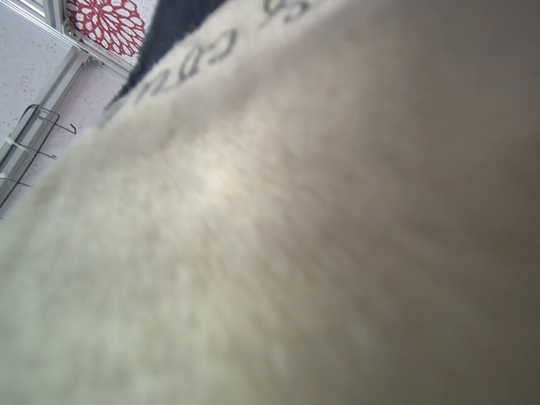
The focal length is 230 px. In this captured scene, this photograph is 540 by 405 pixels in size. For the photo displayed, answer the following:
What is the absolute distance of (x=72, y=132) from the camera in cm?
49.7

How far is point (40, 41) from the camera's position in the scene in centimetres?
51.0

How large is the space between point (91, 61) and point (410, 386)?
80.3 centimetres

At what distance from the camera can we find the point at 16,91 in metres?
0.48

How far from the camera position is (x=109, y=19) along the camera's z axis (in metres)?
0.50

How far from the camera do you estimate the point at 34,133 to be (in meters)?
0.47

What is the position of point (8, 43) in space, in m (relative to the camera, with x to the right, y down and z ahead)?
(-0.571, -0.324, 0.477)

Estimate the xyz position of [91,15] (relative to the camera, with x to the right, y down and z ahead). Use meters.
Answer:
(-0.406, -0.395, 0.498)

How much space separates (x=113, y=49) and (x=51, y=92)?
0.18 m

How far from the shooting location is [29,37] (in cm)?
49.9

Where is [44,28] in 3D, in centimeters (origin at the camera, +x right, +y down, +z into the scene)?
(-52.7, -37.8, 51.1)

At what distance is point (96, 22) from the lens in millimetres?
511

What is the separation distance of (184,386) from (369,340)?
1.21 inches

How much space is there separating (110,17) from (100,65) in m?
0.13

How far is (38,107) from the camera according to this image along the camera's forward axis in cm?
47.9

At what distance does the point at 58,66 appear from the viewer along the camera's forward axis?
51.2cm

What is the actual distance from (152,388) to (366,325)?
0.121 ft
